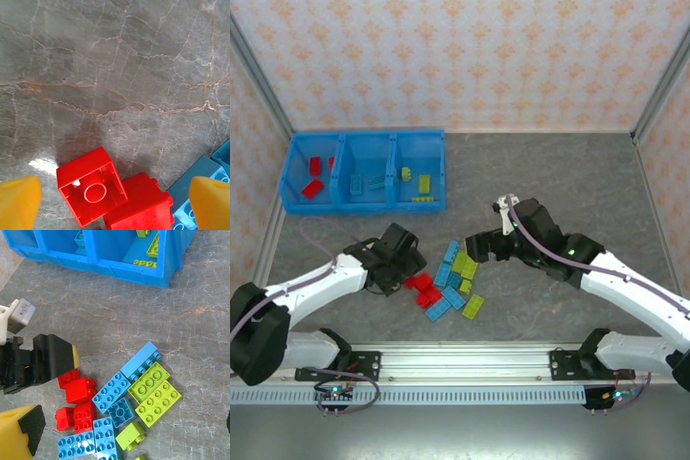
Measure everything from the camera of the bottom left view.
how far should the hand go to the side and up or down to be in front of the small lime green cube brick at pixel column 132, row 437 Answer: 0.4 cm to the left, 14.8 cm down
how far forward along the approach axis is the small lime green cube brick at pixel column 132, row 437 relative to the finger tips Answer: 10.0 cm
